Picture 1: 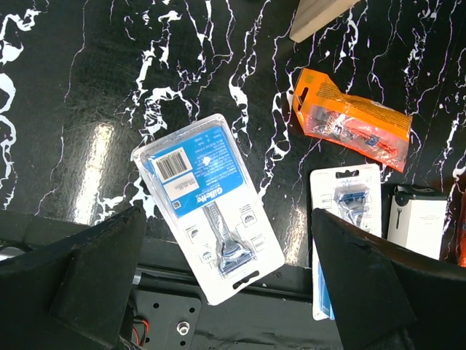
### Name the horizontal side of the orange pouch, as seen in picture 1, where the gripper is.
Left.

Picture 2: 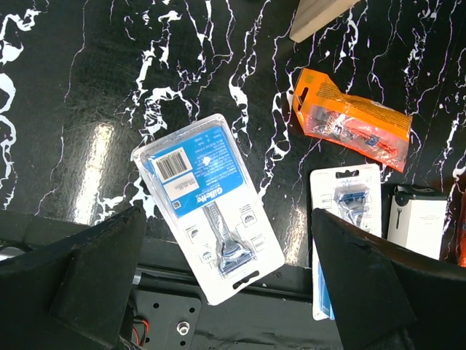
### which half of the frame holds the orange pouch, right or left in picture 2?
Right.

